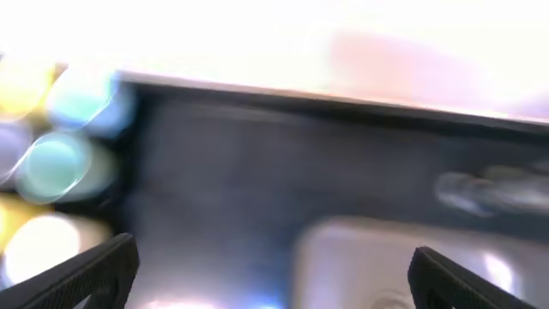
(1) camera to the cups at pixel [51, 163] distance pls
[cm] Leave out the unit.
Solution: 32.6
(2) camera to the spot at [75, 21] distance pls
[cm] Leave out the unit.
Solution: 30.9
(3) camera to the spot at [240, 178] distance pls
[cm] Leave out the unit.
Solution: 39.7
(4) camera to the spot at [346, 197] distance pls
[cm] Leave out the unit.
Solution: 38.6
